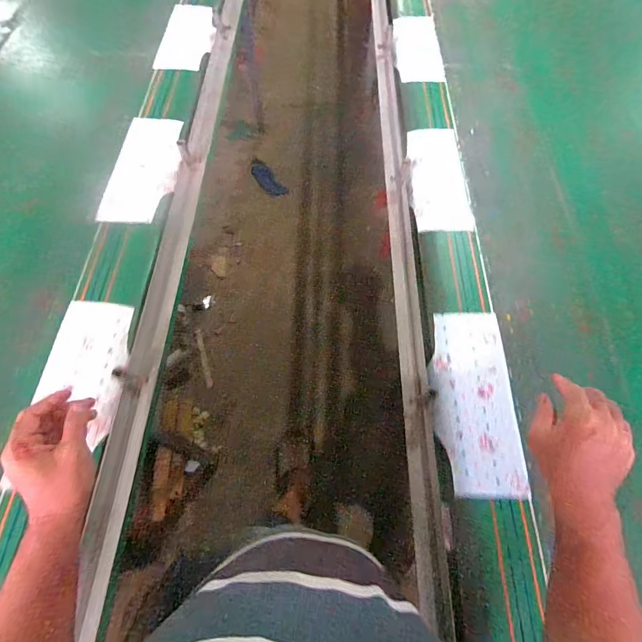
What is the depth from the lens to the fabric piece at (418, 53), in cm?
115.2
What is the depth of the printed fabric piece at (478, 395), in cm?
68.4
